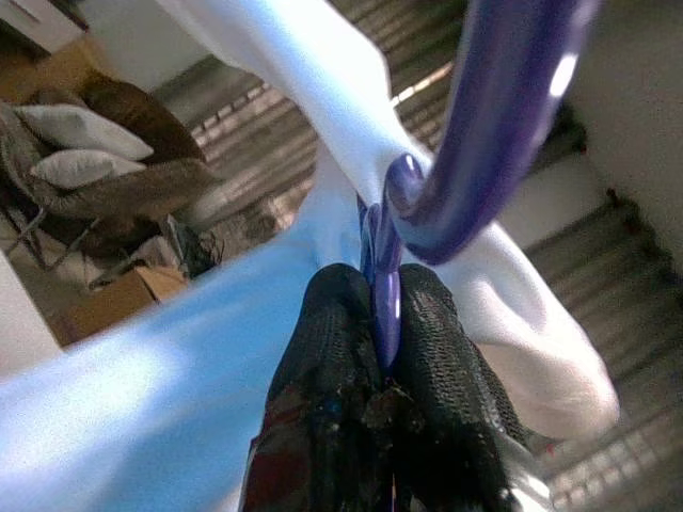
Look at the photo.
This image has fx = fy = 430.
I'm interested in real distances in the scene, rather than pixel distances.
The estimated distance from point x=384, y=328 to point x=305, y=97 is 0.06 m.
The estimated distance from point x=376, y=397 to point x=287, y=352 is 0.02 m.
Point x=287, y=352 lies at roughly 0.07 m from the camera.
The scene depth at point x=376, y=397 is 0.06 m.
